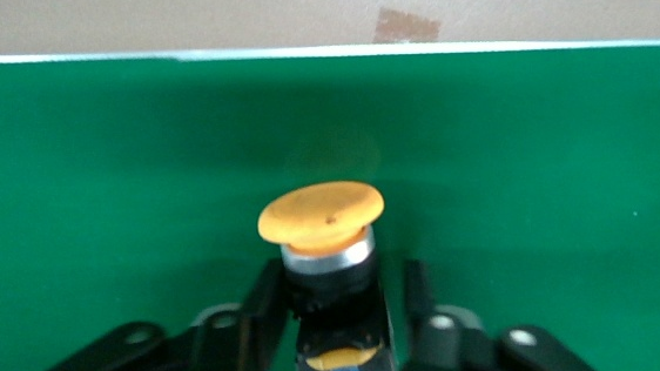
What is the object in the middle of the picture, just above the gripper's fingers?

A yellow mushroom-shaped button

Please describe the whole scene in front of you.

A yellow, mushroom-shaped cap with a silver ring and a black base sits between the dark fingers of your gripper. Behind it is a smooth green surface with a pale edge, and beyond that is a beige area with a brownish patch.

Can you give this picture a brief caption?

Yellow-topped object near a robot gripper

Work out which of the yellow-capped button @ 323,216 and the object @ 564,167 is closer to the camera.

The yellow-capped button.

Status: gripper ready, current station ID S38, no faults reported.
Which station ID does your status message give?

S38

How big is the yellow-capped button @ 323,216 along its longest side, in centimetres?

3.8 cm.

